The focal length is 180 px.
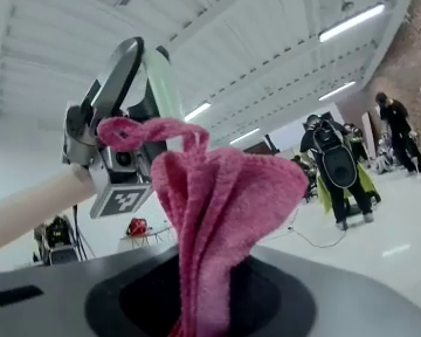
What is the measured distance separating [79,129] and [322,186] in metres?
2.857

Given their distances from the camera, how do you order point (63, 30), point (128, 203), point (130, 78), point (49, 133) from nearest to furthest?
1. point (130, 78)
2. point (128, 203)
3. point (63, 30)
4. point (49, 133)

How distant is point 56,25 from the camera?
1.051 m

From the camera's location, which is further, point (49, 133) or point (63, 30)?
point (49, 133)

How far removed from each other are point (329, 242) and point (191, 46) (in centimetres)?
293.6

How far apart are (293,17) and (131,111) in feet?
10.013

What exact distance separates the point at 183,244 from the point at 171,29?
7.870ft

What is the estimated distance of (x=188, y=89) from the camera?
3.078m

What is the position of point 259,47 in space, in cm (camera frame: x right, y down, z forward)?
(82.3, -197.4, 245.8)

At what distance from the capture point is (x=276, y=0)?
5.217 ft

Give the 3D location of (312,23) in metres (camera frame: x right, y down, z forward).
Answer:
(1.715, -2.307, 2.099)

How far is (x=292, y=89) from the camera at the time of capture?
14.408 feet

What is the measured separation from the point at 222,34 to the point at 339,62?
361.3 cm

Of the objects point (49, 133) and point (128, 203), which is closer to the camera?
point (128, 203)

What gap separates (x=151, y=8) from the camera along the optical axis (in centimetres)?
134.9

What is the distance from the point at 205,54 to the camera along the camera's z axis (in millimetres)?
2317

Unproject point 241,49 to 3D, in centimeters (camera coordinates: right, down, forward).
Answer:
(51.6, -188.6, 242.8)

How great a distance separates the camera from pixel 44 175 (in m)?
2.143

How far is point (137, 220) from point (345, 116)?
7346 millimetres

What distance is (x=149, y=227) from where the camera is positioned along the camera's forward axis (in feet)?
10.325

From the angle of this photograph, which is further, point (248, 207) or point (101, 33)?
point (101, 33)

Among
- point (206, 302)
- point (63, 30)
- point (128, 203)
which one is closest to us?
point (206, 302)

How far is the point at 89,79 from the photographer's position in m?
1.964
